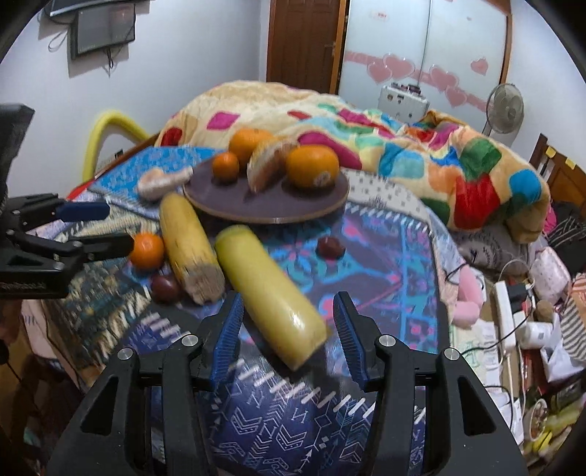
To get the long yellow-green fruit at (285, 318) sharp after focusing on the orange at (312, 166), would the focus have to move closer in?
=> yes
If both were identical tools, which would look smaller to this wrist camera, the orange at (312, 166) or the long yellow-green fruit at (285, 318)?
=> the orange
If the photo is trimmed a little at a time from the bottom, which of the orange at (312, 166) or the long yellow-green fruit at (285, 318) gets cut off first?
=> the long yellow-green fruit
